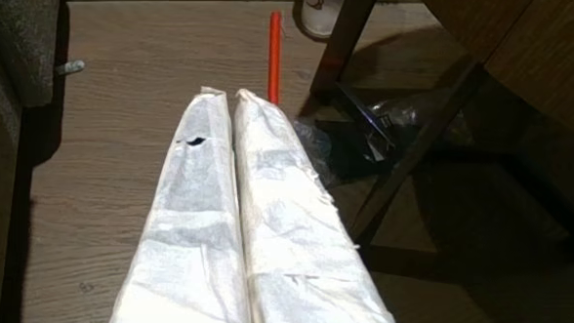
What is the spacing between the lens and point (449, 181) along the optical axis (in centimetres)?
83.9

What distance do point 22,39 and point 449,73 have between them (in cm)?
59.2

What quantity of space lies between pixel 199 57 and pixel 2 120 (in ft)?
1.174

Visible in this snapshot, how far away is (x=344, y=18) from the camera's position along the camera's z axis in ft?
2.335

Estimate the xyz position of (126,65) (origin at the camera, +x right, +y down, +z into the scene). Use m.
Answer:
(-0.226, -0.135, 0.861)

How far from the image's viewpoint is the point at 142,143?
810 mm

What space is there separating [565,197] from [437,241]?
17.4 cm

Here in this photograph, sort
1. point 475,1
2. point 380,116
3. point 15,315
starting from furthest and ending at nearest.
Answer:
1. point 380,116
2. point 15,315
3. point 475,1

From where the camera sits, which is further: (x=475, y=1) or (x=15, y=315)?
(x=15, y=315)

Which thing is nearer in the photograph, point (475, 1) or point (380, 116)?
point (475, 1)

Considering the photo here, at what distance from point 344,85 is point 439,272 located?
10.38 inches

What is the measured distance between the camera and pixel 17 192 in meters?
0.749

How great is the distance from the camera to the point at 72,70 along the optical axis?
2.757ft

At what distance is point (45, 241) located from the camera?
72.9 centimetres

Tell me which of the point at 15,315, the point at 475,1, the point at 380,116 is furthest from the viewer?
the point at 380,116

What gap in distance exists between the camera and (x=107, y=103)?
0.829m

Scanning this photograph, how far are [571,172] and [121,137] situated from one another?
0.578 meters

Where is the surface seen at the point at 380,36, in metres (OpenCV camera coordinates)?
(0.129, -0.180, 0.938)

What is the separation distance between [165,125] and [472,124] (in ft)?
1.302

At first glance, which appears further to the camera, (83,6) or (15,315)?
(83,6)

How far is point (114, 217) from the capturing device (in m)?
0.756

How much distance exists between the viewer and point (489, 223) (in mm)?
825

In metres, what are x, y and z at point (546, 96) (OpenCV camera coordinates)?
(0.130, -0.034, 0.350)
